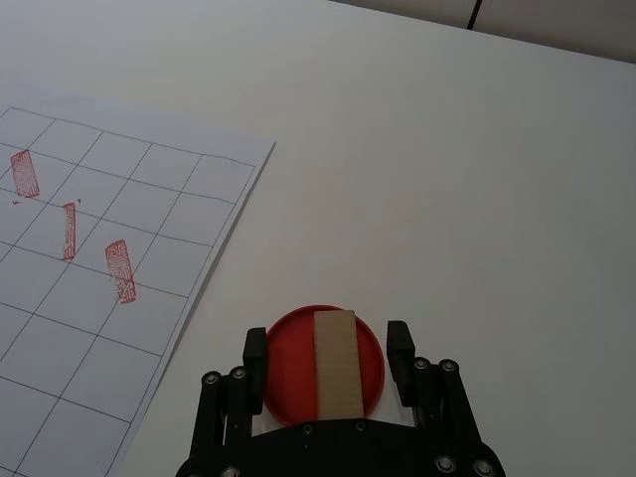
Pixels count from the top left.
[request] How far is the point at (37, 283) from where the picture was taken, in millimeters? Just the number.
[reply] 224
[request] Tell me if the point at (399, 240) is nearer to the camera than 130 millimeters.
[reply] no
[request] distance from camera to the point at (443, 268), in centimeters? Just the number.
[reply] 24
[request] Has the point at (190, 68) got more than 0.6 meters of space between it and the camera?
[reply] no
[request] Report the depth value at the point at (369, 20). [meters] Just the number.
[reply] 0.34
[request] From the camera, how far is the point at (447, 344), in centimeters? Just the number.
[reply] 22
